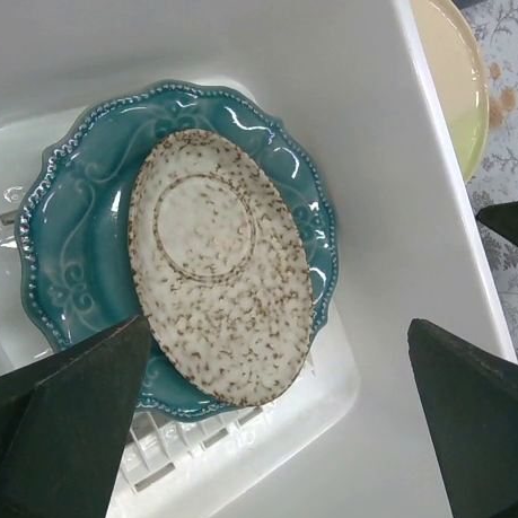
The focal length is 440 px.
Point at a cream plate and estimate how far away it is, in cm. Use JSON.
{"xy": [219, 265], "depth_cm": 27.5}
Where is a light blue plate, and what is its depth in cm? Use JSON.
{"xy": [71, 225], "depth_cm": 23.7}
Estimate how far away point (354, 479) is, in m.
0.321
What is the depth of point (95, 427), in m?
0.109
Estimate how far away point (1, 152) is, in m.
0.268
